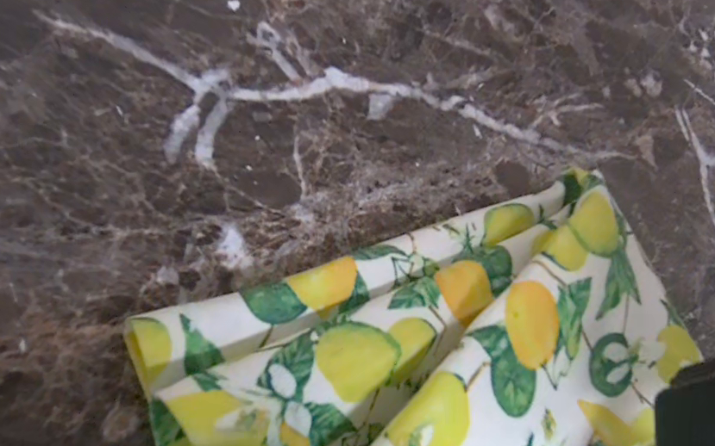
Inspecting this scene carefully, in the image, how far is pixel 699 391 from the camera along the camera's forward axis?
0.437ft

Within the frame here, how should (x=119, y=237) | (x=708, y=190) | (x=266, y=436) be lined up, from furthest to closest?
(x=708, y=190) > (x=119, y=237) > (x=266, y=436)

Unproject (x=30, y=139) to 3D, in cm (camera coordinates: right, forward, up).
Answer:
(-8.4, 15.3, 1.9)

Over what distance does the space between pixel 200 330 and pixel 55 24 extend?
9.1 cm

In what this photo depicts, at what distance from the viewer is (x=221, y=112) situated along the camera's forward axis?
180 millimetres

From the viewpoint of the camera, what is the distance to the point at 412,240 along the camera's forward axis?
17.9 cm

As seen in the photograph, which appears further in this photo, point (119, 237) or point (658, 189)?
point (658, 189)

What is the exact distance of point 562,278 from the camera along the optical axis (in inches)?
6.80

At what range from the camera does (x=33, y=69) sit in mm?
160

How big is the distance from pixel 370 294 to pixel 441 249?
0.099 ft

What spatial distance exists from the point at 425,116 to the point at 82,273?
126mm

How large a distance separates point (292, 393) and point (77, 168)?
80 mm

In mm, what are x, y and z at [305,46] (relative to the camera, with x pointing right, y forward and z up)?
(-17, 202, 53)

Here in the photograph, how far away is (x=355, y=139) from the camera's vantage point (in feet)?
0.65

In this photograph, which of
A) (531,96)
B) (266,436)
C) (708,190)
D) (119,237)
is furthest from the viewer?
(708,190)

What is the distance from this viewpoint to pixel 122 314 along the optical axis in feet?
0.48

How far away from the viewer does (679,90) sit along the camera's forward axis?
296 mm

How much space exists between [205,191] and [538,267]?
99mm

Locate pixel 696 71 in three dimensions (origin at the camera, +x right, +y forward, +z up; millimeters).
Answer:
(172, 309, 70)

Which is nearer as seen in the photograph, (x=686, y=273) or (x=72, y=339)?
(x=72, y=339)

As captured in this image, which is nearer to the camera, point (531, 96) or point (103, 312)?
point (103, 312)

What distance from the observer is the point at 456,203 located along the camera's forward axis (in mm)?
208
